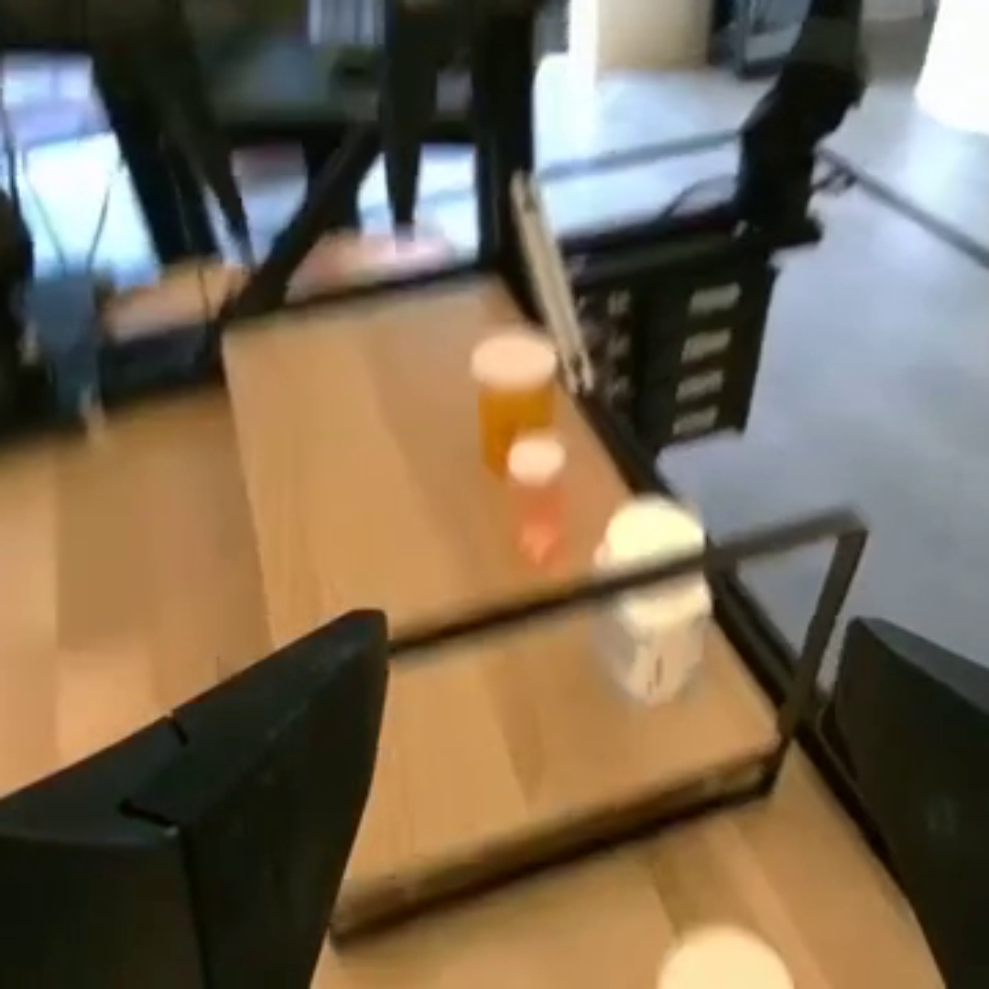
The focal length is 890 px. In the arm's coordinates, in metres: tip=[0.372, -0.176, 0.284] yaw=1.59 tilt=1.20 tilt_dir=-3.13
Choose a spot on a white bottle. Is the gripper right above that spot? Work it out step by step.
White bottle: at (652, 622)
Where the gripper would land: below the image
Offset right in the image ≈ 0.036 m
Offset up in the image ≈ 0.163 m
Image right, in the arm's axes = (cos(yaw), sin(yaw)) = (cos(1.59), sin(1.59)) = (-0.019, 1.000)
Image up, in the arm's axes = (-sin(yaw), cos(yaw)) = (-1.000, -0.019)
Move = offset right × image right + offset up × image up = 0.036 × (-0.019, 1.000) + 0.163 × (-1.000, -0.019) = (-0.164, 0.033) m
Goal = tip + move = (0.372, -0.176) + (-0.164, 0.033) = (0.208, -0.143) m
Length of the move = √((-0.164)² + 0.033²) = 0.167 m
Lined up (within 0.02 m)? 0.167 ≥ 0.02, so no
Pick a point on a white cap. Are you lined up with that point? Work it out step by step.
White cap: at (512, 355)
Where the gripper would land: below the image
Offset right in the image ≈ -0.023 m
Offset up in the image ≈ 0.337 m
Image right, in the arm's axes = (cos(yaw), sin(yaw)) = (cos(1.59), sin(1.59)) = (-0.019, 1.000)
Image up, in the arm's axes = (-sin(yaw), cos(yaw)) = (-1.000, -0.019)
Move = offset right × image right + offset up × image up = -0.023 × (-0.019, 1.000) + 0.337 × (-1.000, -0.019) = (-0.337, -0.029) m
Goal = tip + move = (0.372, -0.176) + (-0.337, -0.029) = (0.035, -0.205) m
Length of the move = √((-0.337)² + (-0.029)²) = 0.338 m
Lined up (within 0.02 m)? 0.338 ≥ 0.02, so no
